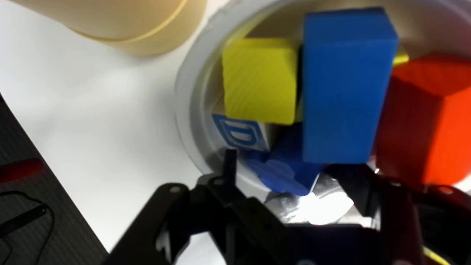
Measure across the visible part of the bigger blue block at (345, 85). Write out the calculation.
True size: about 3.0 cm
Endpoints: (303, 85), (387, 85)
Apparent size = 387 - 303 = 84 px
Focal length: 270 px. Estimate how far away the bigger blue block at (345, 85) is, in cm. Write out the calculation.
Distance = focal length * true size / apparent size = 270 * 3.0 / 84 = 9.6 cm
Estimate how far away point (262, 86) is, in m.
0.116
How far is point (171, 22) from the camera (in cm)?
15.4
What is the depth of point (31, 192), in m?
1.125
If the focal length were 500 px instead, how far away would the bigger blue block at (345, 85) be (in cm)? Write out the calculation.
Distance = focal length * true size / apparent size = 500 * 3.0 / 84 = 17.9 cm
